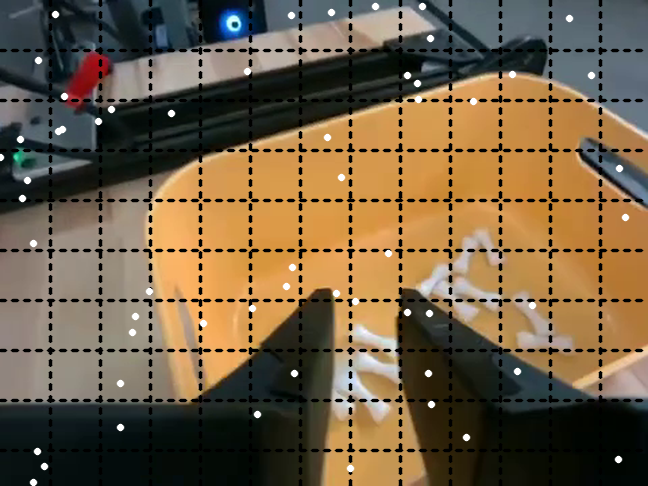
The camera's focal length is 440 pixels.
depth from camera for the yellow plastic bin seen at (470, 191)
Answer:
Looks like 0.261 meters.
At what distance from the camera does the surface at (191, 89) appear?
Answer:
0.349 meters or so.
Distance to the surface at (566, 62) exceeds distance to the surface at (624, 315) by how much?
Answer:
Estimated 1.816 meters.
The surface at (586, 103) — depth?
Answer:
0.205 meters.
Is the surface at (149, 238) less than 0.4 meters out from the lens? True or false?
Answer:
true
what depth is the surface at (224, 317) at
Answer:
Around 0.214 meters.
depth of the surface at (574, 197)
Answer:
0.222 meters or so.
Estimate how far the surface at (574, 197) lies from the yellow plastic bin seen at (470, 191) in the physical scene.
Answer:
Around 0.057 meters, point to point.
